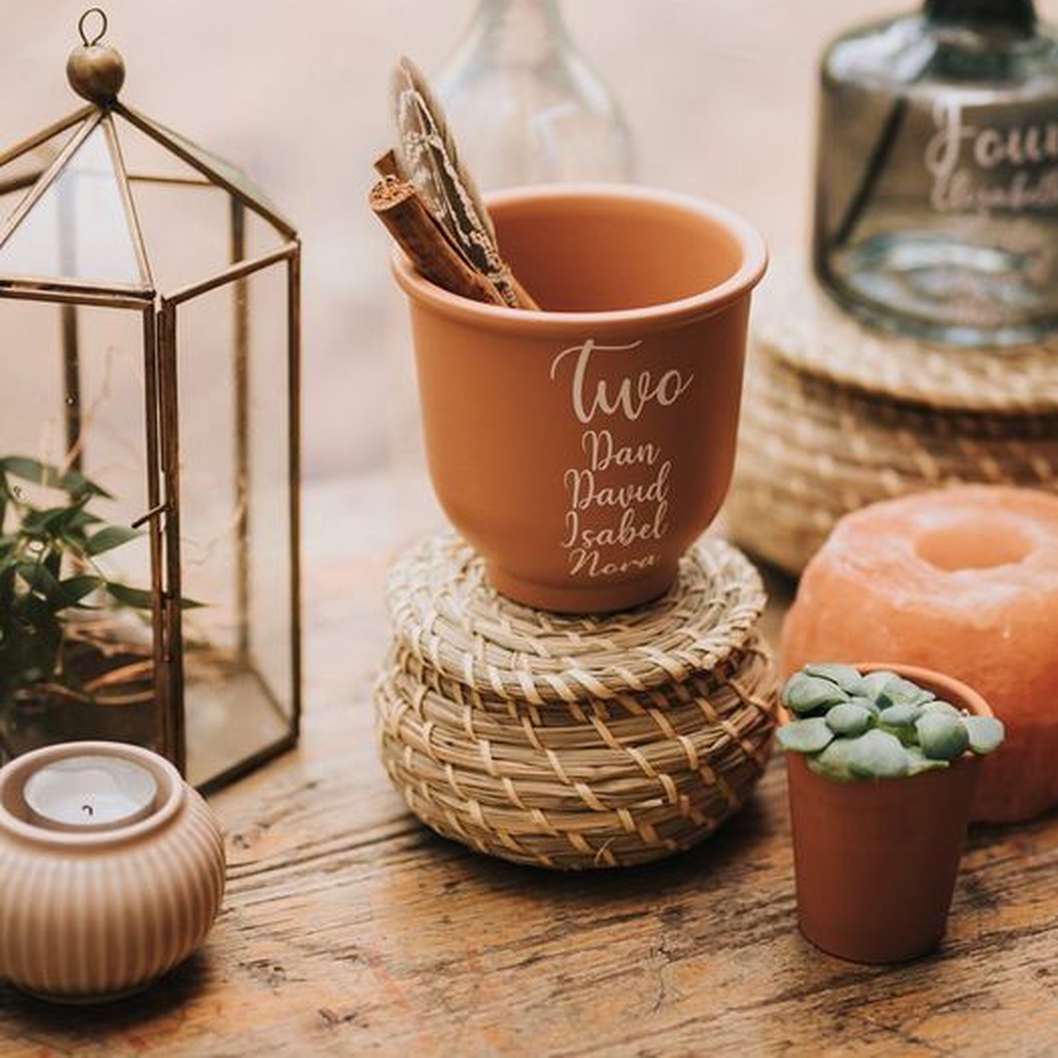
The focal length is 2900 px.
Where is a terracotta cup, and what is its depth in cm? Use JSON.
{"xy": [591, 391], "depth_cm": 86.5}
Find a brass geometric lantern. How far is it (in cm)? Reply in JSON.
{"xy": [115, 440], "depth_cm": 93.0}
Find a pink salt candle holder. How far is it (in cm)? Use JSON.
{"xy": [980, 623], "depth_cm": 91.5}
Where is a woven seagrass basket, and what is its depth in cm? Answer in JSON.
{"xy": [948, 418], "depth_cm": 103.7}
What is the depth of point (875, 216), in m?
1.081
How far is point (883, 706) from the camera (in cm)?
85.5
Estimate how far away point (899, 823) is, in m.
0.846
